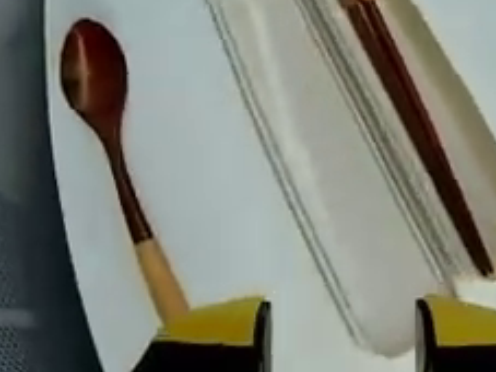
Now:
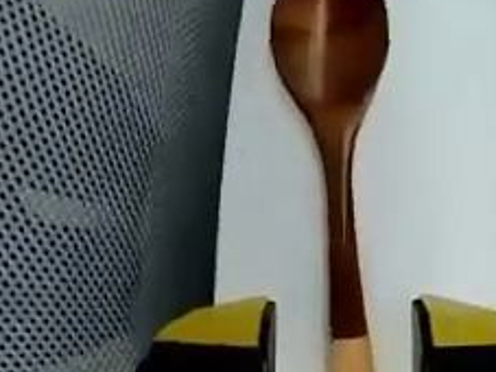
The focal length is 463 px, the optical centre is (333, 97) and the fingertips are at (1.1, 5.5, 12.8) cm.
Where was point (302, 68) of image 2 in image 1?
[80, 98]
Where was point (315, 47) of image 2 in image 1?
[83, 84]
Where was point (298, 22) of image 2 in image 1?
[73, 76]
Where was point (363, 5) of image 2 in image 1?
[107, 53]
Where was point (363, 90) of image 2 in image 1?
[118, 102]
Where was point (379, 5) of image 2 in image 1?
[118, 52]
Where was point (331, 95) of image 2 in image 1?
[97, 107]
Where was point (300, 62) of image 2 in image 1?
[78, 96]
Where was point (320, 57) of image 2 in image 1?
[86, 88]
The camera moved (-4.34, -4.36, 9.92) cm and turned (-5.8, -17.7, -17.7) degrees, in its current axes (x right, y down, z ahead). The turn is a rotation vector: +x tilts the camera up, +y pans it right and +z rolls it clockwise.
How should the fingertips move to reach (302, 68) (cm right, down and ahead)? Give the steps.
Same point in image 1: (80, 98)
Lens distortion: too large to triangulate
Depth by eye: about 15.1 cm
Right of the camera = (x - centre x) * depth / focal length = (302 - 333) * 15.1 / 463 = -1.0 cm
Down from the camera = (y - centre y) * depth / focal length = (68 - 97) * 15.1 / 463 = -0.9 cm
Offset = (right, down, depth) - fingertips = (-1.0, -0.9, 15.1) - (1.1, 5.5, 12.8) = (-2.1, -6.4, 2.3) cm
Is that point where the fingertips would close? no
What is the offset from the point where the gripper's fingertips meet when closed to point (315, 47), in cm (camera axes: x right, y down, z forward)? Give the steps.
Same point in image 1: (83, 84)
Lens distortion: too large to triangulate
Depth by eye: about 15.1 cm
Right of the camera = (x - centre x) * depth / focal length = (315 - 333) * 15.1 / 463 = -0.6 cm
Down from the camera = (y - centre y) * depth / focal length = (47 - 97) * 15.1 / 463 = -1.6 cm
Offset = (right, down, depth) - fingertips = (-0.6, -1.6, 15.1) - (1.1, 5.5, 12.8) = (-1.7, -7.1, 2.3) cm
Is that point where the fingertips would close? no
